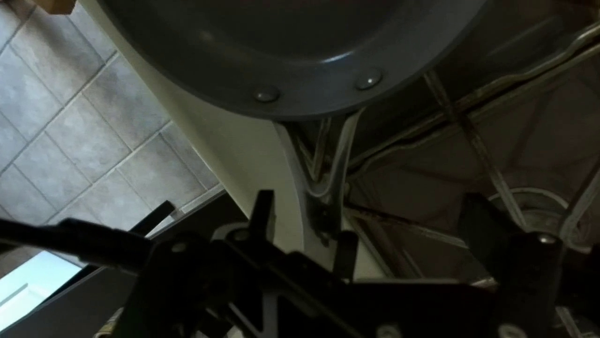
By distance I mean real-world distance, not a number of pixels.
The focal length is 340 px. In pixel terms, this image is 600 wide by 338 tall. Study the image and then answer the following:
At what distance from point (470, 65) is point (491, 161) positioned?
0.07 m

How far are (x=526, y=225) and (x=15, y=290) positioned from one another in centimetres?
207.7

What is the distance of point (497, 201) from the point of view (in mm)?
262

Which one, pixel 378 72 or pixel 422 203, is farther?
pixel 422 203

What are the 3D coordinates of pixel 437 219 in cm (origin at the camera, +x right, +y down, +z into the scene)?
(12.9, 4.7, 33.0)

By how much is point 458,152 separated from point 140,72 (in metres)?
0.27

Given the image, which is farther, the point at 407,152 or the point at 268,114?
the point at 407,152

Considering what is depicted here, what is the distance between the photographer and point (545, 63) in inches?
8.28

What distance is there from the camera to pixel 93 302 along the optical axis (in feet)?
2.26

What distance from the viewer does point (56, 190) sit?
1.59 metres

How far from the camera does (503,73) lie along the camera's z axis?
0.23m

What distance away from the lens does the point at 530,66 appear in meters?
0.22

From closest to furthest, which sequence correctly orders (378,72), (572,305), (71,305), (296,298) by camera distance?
(296,298)
(572,305)
(378,72)
(71,305)

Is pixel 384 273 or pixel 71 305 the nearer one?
pixel 384 273

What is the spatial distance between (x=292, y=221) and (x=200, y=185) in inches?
46.31

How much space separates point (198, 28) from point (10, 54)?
1619 mm

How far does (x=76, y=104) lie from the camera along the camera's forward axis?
1.36 m

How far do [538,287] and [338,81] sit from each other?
128mm

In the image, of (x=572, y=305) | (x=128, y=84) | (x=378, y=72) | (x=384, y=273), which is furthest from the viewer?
(x=128, y=84)

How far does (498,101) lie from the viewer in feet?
0.73

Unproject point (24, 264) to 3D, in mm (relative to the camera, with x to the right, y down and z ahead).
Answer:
(-1375, 465, 1703)

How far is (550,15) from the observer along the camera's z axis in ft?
0.71

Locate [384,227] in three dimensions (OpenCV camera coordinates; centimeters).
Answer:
(7.0, 4.8, 29.1)
